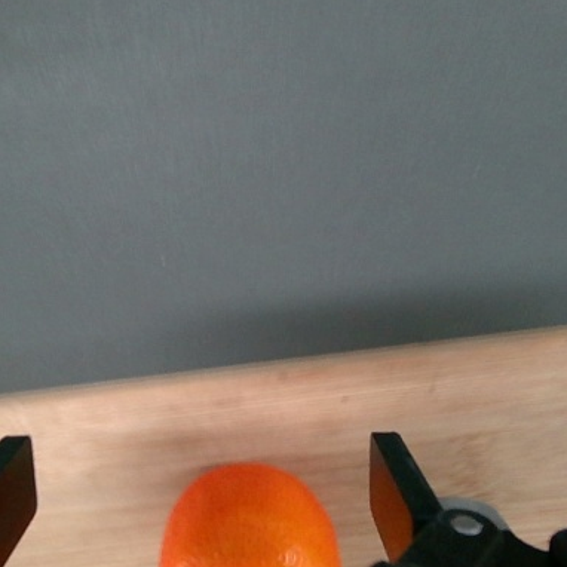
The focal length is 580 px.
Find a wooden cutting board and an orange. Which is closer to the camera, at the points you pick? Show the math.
Wooden cutting board: at (500, 417), depth ~ 23.1 cm
Orange: at (247, 536), depth ~ 19.2 cm
Depths: 19.2 < 23.1
Closer to the camera: orange
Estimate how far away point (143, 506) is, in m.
0.242
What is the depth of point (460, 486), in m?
0.235
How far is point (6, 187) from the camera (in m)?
0.243
